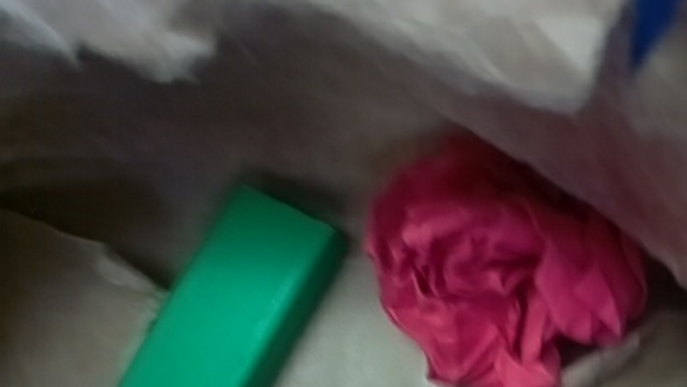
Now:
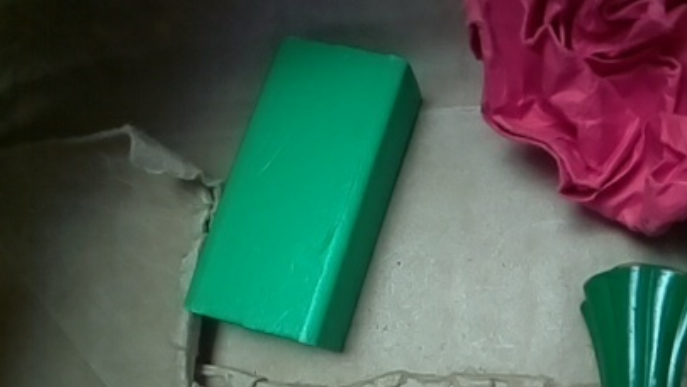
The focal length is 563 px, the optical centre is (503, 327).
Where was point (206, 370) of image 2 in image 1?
out of view
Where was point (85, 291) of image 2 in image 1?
[48, 344]
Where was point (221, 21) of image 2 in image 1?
[197, 152]
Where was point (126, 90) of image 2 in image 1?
[113, 186]
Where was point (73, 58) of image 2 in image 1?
[73, 151]
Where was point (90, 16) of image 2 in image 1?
[90, 126]
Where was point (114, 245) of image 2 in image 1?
[78, 313]
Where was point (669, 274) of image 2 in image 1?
out of view
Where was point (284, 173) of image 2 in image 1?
[215, 302]
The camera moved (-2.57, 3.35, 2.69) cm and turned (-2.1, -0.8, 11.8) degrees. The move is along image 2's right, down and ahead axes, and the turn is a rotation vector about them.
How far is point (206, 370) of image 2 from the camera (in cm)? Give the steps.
Same point in image 1: out of view, so can't triangulate
Estimated depth ≈ 11.8 cm
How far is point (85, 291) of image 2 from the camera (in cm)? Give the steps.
Same point in image 1: (48, 344)
Lens distortion: too large to triangulate
Estimated depth ≈ 12.4 cm
